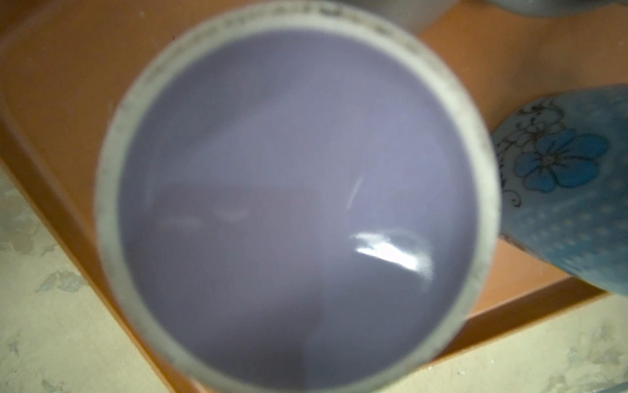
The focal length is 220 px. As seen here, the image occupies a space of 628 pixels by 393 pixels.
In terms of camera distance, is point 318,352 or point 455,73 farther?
point 455,73

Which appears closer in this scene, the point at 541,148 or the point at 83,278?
the point at 541,148

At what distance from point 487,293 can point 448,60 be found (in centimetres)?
13.6

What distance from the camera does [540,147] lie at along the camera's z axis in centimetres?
9.4

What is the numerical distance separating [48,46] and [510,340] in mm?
326

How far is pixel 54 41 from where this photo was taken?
0.366 feet

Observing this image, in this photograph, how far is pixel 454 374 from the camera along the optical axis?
161 millimetres

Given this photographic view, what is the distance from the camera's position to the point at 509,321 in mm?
139

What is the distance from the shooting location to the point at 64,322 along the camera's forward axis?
0.15m

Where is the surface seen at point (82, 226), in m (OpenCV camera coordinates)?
(-0.132, 0.021, 0.133)

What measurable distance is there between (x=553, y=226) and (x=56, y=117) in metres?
0.24

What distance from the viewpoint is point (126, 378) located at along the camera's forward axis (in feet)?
0.54

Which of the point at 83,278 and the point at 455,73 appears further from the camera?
the point at 83,278

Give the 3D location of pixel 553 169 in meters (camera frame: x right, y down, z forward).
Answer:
(0.100, -0.007, 0.087)

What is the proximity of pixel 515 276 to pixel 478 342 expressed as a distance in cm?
4.5

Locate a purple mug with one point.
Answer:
(299, 204)

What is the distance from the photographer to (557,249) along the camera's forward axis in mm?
90

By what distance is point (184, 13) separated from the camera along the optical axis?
0.11 metres
